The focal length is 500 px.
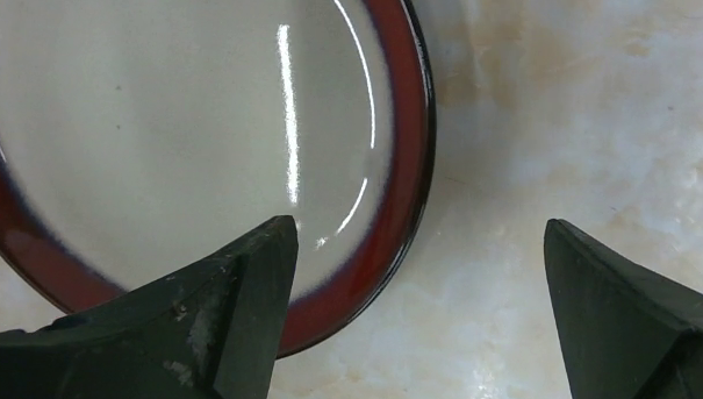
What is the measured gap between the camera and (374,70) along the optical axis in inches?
6.92

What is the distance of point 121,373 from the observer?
0.069 meters

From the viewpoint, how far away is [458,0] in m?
0.159

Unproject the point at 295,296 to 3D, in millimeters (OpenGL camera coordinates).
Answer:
(-21, -38, -208)

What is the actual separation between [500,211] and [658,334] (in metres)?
0.108

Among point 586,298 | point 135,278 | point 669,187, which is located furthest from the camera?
point 135,278

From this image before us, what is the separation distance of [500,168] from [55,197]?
0.192 metres

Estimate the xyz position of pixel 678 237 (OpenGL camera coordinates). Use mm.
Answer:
(114, -14, -162)

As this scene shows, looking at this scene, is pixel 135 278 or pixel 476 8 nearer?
pixel 476 8

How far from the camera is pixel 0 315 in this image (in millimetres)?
282

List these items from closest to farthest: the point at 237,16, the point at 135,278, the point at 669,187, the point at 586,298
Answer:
the point at 586,298 → the point at 669,187 → the point at 237,16 → the point at 135,278

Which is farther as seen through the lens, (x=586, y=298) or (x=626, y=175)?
(x=626, y=175)

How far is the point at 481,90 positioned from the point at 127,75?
139 mm

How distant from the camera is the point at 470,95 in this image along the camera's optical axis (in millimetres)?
169

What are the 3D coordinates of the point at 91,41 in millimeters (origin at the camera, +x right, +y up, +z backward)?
(-101, 62, -207)

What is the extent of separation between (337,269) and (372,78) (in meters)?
0.074

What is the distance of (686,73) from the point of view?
0.144 metres

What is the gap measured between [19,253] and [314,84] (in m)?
0.150

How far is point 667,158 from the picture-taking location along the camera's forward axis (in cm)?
15.5

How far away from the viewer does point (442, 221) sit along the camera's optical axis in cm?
18.8

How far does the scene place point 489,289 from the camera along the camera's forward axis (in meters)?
0.192

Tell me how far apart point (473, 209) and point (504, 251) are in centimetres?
2.0
